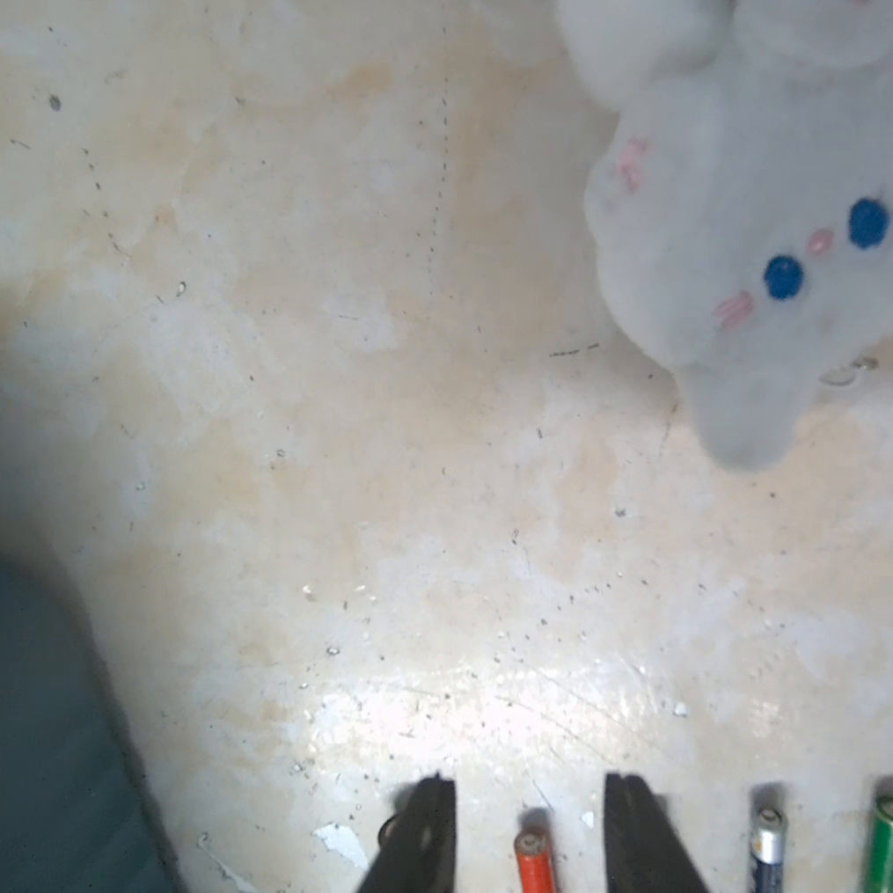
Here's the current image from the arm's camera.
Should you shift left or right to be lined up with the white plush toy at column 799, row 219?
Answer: Easy: right.
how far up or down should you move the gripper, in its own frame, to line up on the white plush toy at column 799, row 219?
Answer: Move the gripper 7.9 cm up.
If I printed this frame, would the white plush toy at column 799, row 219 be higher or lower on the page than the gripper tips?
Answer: In the frame, the white plush toy at column 799, row 219 appears higher than the gripper tips.
